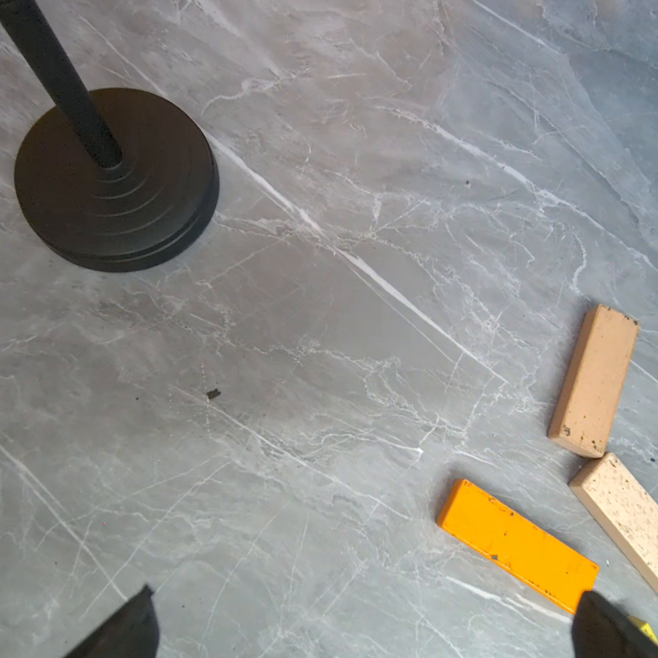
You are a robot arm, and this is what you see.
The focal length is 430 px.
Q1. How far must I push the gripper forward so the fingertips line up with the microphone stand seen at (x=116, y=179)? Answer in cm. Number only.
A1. 20.7

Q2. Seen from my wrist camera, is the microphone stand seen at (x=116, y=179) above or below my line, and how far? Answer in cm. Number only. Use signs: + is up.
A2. +7.1

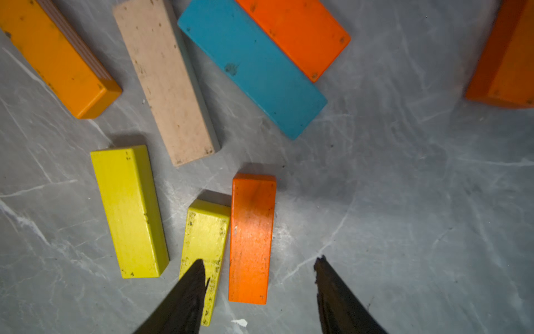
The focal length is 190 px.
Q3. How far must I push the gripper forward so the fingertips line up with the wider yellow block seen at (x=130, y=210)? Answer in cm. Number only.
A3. 3.8

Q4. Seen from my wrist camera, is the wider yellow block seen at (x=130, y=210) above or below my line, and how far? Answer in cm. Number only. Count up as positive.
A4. +0.3

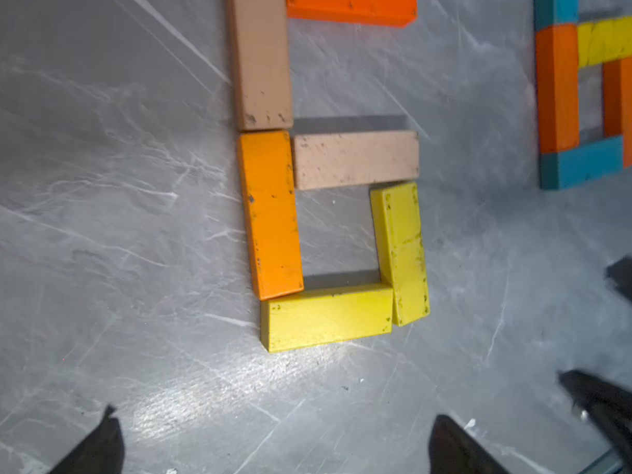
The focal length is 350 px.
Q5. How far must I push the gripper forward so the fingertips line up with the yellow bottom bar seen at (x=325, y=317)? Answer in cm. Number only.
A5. 11.0

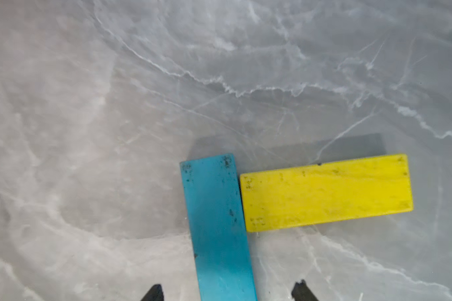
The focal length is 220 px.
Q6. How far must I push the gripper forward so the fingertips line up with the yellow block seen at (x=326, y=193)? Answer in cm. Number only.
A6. 3.9

